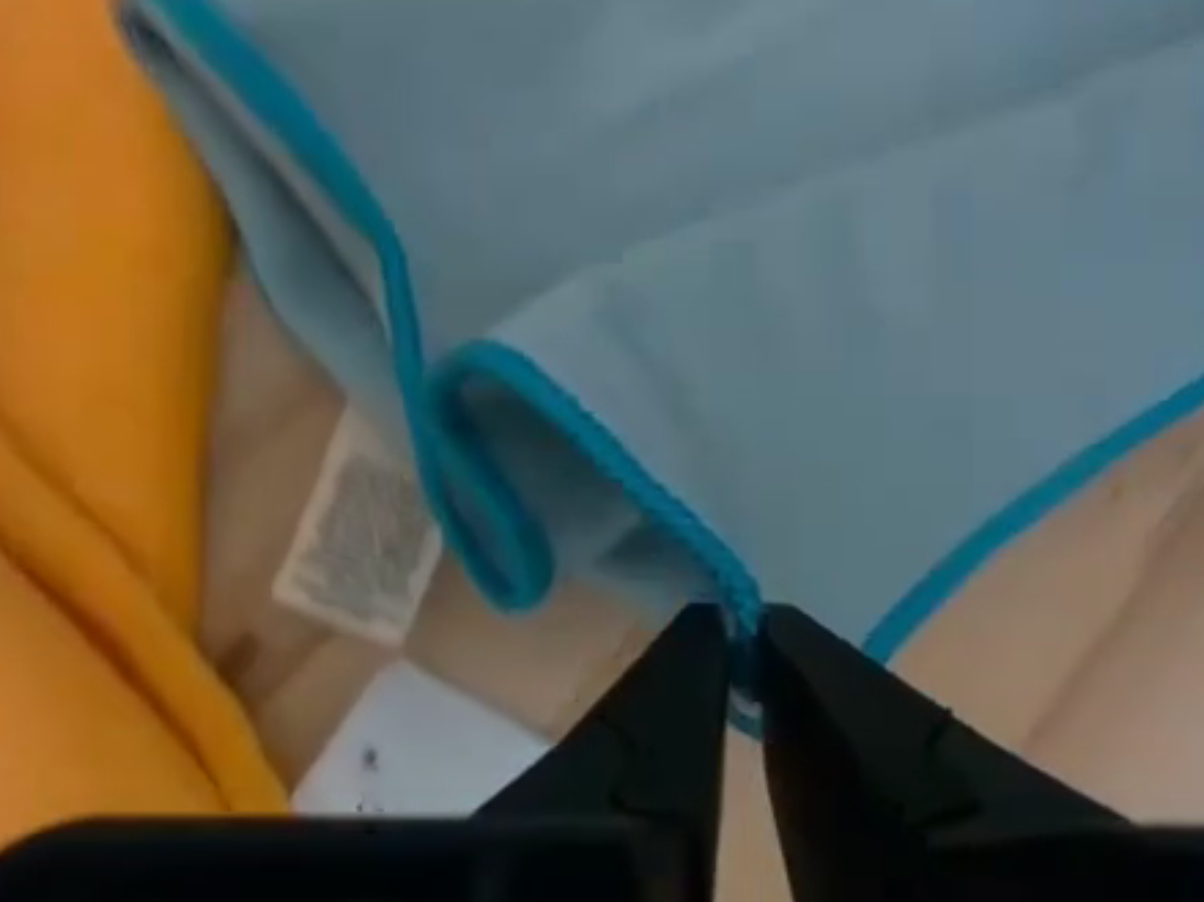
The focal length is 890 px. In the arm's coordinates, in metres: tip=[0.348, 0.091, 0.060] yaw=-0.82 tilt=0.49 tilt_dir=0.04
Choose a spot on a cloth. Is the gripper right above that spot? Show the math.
Cloth: at (12, 703)
Going straight down, the gripper lands at: (608, 605)
Error right in the image ≈ -0.093 m
Error up in the image ≈ -0.009 m
Image right, in the arm's axes = (cos(yaw), sin(yaw)) = (cos(-0.82), sin(-0.82)) = (0.682, -0.731)
Image up, in the arm's axes = (-sin(yaw), cos(yaw)) = (0.731, 0.682)
Move = error right · image right + error up · image up = -0.093 · (0.682, -0.731) + (-0.009) · (0.731, 0.682) = (-0.070, 0.062) m
Goal = tip + move = (0.348, 0.091) + (-0.070, 0.062) = (0.278, 0.153) m
Distance to move = √((-0.070)² + 0.062²) = 0.094 m
Lined up (within 0.02 m)? 0.094 ≥ 0.02, so no
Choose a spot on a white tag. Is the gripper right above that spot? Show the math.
White tag: at (366, 552)
Going straight down, the gripper lands at: (608, 605)
Error right in the image ≈ -0.044 m
Error up in the image ≈ 0.011 m
Image right, in the arm's axes = (cos(yaw), sin(yaw)) = (cos(-0.82), sin(-0.82)) = (0.682, -0.731)
Image up, in the arm's axes = (-sin(yaw), cos(yaw)) = (0.731, 0.682)
Move = error right · image right + error up · image up = -0.044 · (0.682, -0.731) + 0.011 · (0.731, 0.682) = (-0.022, 0.040) m
Goal = tip + move = (0.348, 0.091) + (-0.022, 0.040) = (0.326, 0.131) m
Distance to move = √((-0.022)² + 0.040²) = 0.046 m
Lined up (within 0.02 m)? 0.046 ≥ 0.02, so no
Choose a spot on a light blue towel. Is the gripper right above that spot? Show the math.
Light blue towel: at (766, 272)
Going straight down, the gripper lands at: (608, 605)
Error right in the image ≈ 0.030 m
Error up in the image ≈ 0.066 m
Image right, in the arm's axes = (cos(yaw), sin(yaw)) = (cos(-0.82), sin(-0.82)) = (0.682, -0.731)
Image up, in the arm's axes = (-sin(yaw), cos(yaw)) = (0.731, 0.682)
Move = error right · image right + error up · image up = 0.030 · (0.682, -0.731) + 0.066 · (0.731, 0.682) = (0.069, 0.023) m
Goal = tip + move = (0.348, 0.091) + (0.069, 0.023) = (0.417, 0.114) m
Distance to move = √(0.069² + 0.023²) = 0.073 m
Lined up (within 0.02 m)? 0.073 ≥ 0.02, so no
